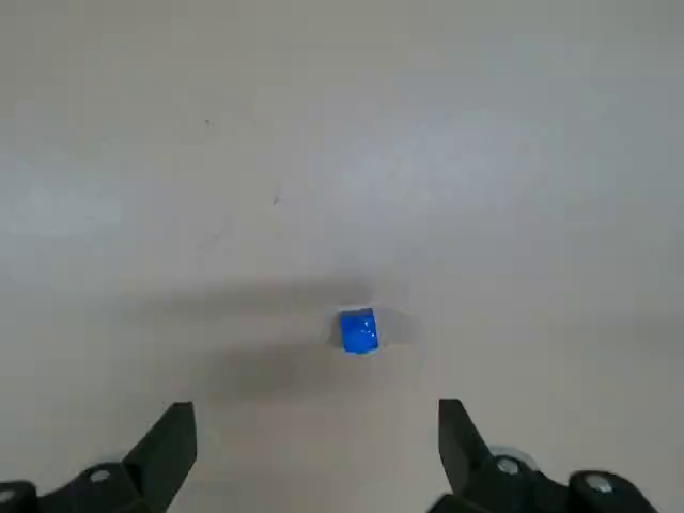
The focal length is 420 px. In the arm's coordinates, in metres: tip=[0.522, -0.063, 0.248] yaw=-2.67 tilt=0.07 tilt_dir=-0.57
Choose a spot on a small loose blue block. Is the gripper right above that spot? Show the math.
Small loose blue block: pixel (359, 331)
Spot straight below the gripper: (345, 301)
Gap right in the image ≈ 0.014 m
Gap up in the image ≈ -0.019 m
Image right, in the arm's axes = (cos(yaw), sin(yaw)) = (cos(-2.67), sin(-2.67)) = (-0.891, -0.454)
Image up, in the arm's axes = (-sin(yaw), cos(yaw)) = (0.454, -0.891)
Move = gap right × image right + gap up × image up = 0.014 × (-0.891, -0.454) + (-0.019) × (0.454, -0.891) = (-0.021, 0.011) m
New position = tip + move = (0.522, -0.063) + (-0.021, 0.011) = (0.501, -0.052) m
Length of the move = √((-0.021)² + 0.011²) = 0.024 m
Lined up (within 0.02 m)? 0.024 ≥ 0.02, so no
